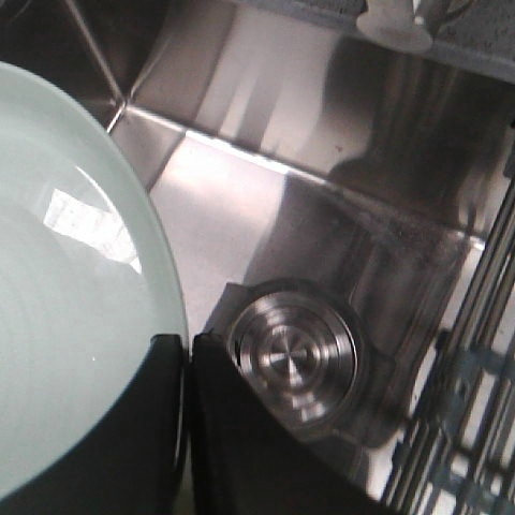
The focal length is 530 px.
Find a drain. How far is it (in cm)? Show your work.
Pixel: (292, 342)
Edges: (251, 303), (347, 399)
Apparent size = sqrt((347 - 251)^2 + (399 - 303)^2) = 136 px
Real size ≈ 11.9 cm
Depth = focal length * real size / apparent size = 530 * 11.9 / 136 = 46.4 cm
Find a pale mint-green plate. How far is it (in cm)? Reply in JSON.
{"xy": [13, 287], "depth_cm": 16.8}
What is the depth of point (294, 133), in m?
0.487
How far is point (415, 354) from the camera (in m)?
0.463
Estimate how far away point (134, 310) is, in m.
0.156
